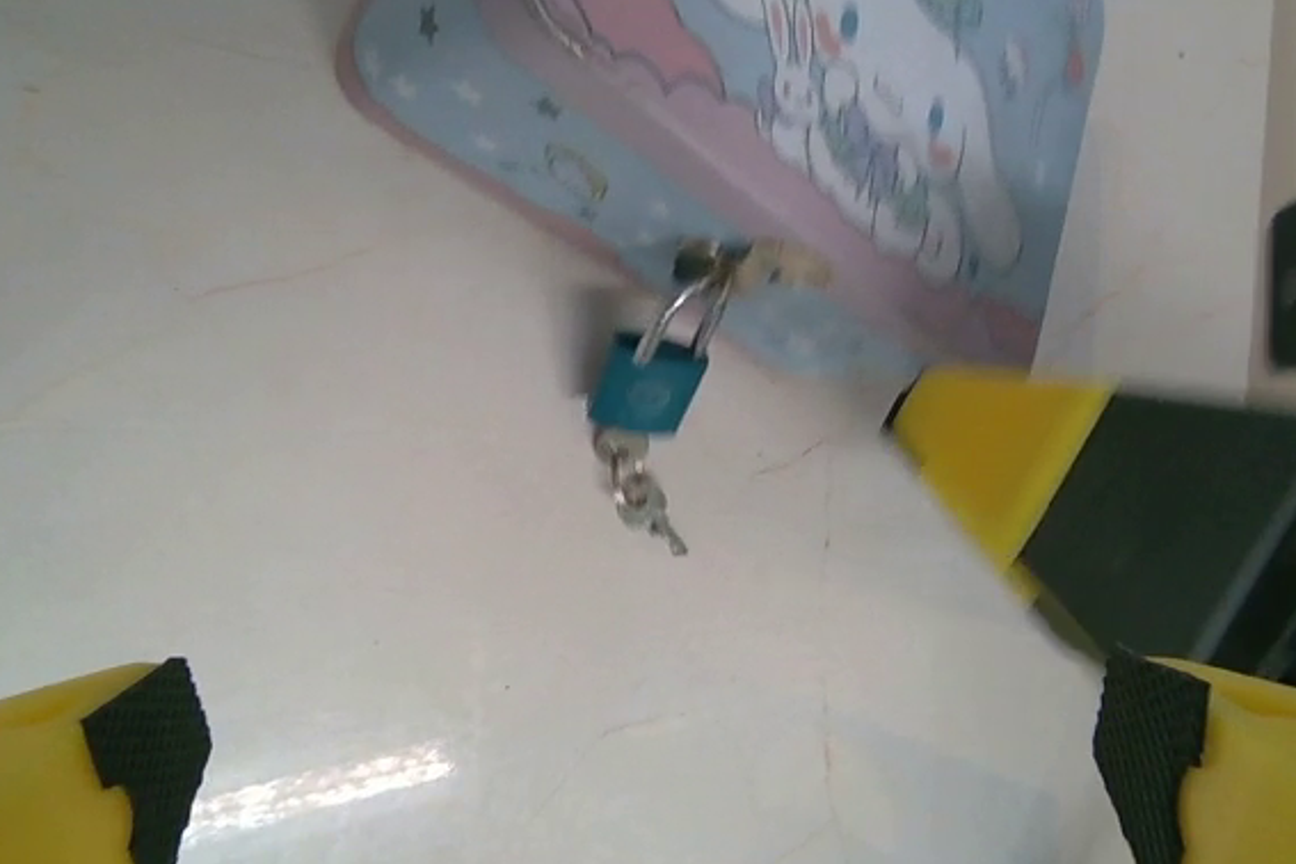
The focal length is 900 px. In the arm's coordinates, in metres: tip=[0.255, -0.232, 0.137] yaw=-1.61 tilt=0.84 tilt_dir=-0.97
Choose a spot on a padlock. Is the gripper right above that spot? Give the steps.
Padlock: at (652, 380)
Where the gripper would land: (257, 544)
Offset right in the picture ≈ 0.084 m
Offset up in the picture ≈ 0.032 m
Picture right, in the arm's axes = (cos(yaw), sin(yaw)) = (cos(-1.61), sin(-1.61)) = (-0.039, -0.999)
Picture up, in the arm's axes = (-sin(yaw), cos(yaw)) = (0.999, -0.039)
Move = offset right × picture right + offset up × picture up = 0.084 × (-0.039, -0.999) + 0.032 × (0.999, -0.039) = (0.029, -0.085) m
New position = tip + move = (0.255, -0.232) + (0.029, -0.085) = (0.284, -0.317) m
Distance to move = √(0.029² + (-0.085)²) = 0.090 m
Lined up (within 0.02 m)? 0.090 ≥ 0.02, so no
